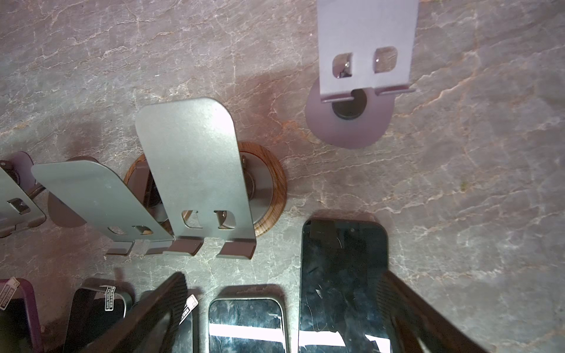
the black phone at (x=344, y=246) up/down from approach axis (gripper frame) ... down 4.3 centimeters
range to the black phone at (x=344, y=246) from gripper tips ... 9.5 centimeters
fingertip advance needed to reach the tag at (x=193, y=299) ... 5.6 centimeters
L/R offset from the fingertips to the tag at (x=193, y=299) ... left 7.9 centimeters
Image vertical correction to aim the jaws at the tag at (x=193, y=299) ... down
